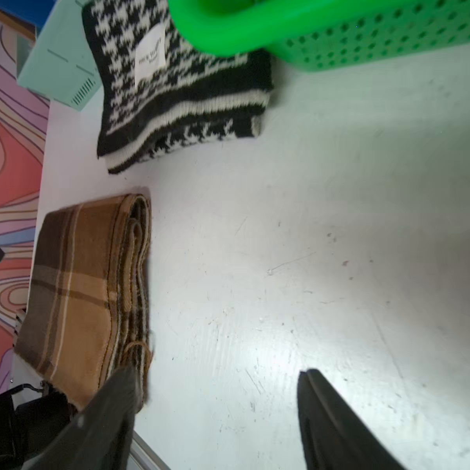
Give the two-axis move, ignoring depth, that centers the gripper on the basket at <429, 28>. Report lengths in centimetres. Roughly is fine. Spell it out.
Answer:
Right: ten centimetres / up: twelve centimetres
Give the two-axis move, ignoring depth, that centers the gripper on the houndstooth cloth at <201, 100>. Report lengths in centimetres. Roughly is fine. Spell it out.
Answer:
Left: two centimetres / up: eight centimetres
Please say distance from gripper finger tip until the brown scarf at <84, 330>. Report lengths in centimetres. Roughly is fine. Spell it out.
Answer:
Twenty-eight centimetres
